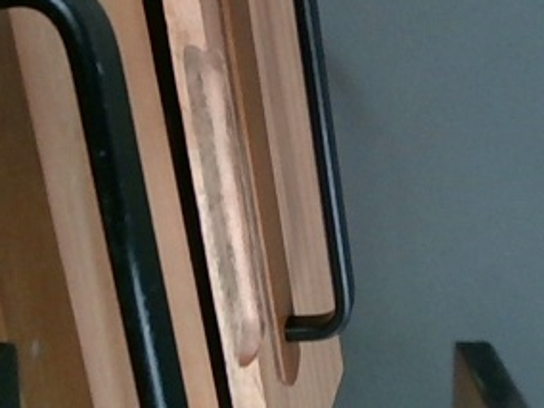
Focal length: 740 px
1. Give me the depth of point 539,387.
It's roughly 0.456 m from the lens.
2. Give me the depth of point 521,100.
It's roughly 0.400 m from the lens.
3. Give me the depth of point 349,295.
It's roughly 0.320 m from the lens.
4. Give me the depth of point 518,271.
It's roughly 0.434 m from the lens.
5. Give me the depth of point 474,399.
It's roughly 0.122 m from the lens.
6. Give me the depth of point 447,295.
It's roughly 0.450 m from the lens.
